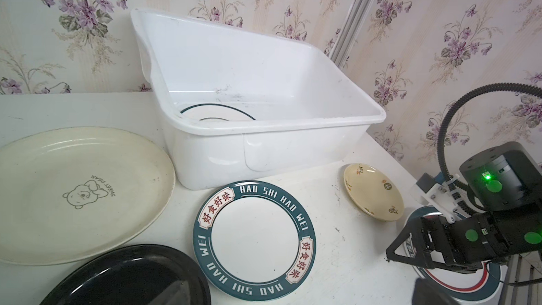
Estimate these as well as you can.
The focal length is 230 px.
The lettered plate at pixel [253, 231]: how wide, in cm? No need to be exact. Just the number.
18
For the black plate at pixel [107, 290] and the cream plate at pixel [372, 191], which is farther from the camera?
cream plate
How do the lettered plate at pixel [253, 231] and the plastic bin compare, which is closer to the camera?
lettered plate
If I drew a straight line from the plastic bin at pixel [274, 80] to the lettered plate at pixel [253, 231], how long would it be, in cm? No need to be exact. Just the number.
42
